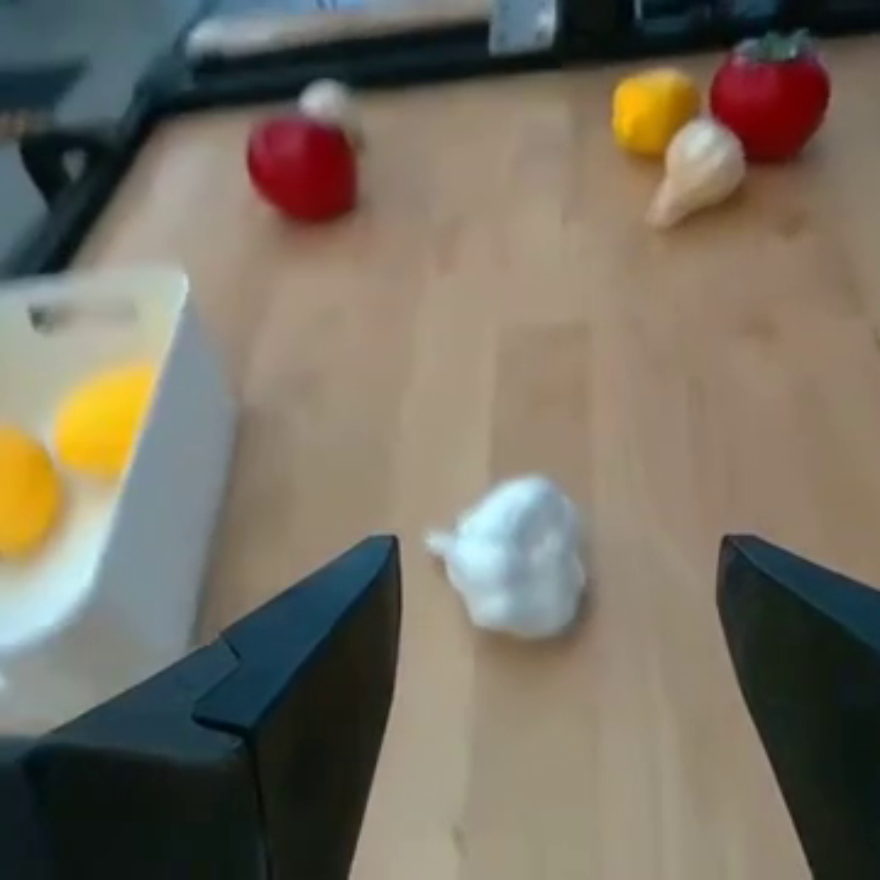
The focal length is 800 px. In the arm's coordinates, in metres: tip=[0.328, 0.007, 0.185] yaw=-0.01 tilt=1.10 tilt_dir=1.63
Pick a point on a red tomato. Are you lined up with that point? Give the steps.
Red tomato: pixel (768, 96)
Spot straight below the gripper: below the picture
Gap right in the picture ≈ 0.133 m
Gap up in the picture ≈ 0.395 m
Picture right, in the arm's axes = (cos(yaw), sin(yaw)) = (cos(-0.01), sin(-0.01)) = (1.000, -0.010)
Picture up, in the arm's axes = (-sin(yaw), cos(yaw)) = (0.010, 1.000)
Move = gap right × picture right + gap up × picture up = 0.133 × (1.000, -0.010) + 0.395 × (0.010, 1.000) = (0.137, 0.394) m
Goal = tip + move = (0.328, 0.007) + (0.137, 0.394) = (0.465, 0.401) m
Distance to move = √(0.137² + 0.394²) = 0.417 m
Lined up (within 0.02 m)? 0.417 ≥ 0.02, so no
